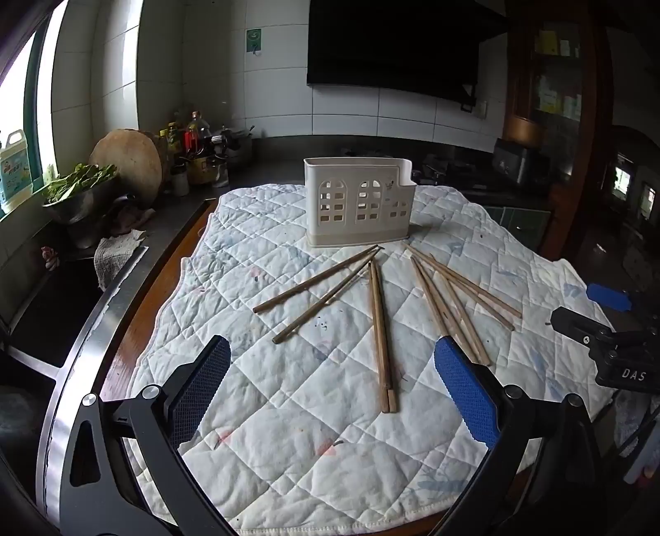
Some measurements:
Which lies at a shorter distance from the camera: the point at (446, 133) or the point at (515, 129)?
point at (515, 129)
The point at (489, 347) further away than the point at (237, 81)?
nope
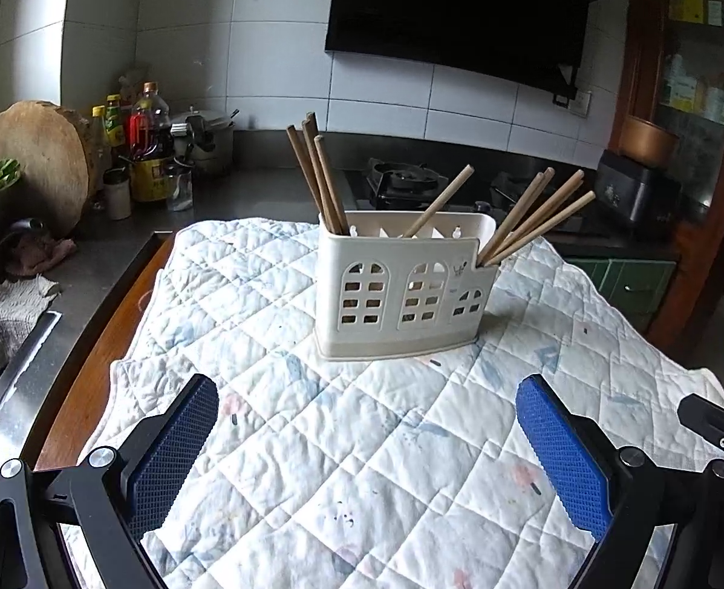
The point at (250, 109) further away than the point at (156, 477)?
yep
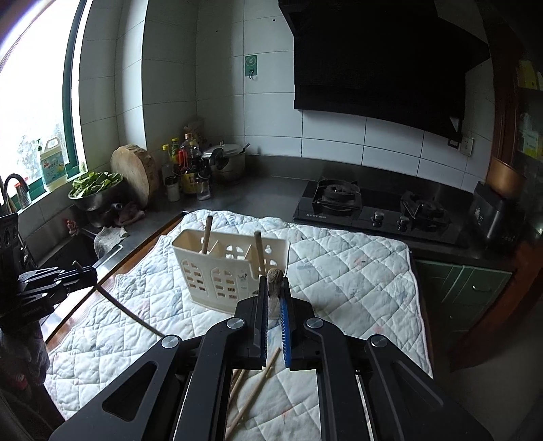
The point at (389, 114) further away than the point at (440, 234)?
yep
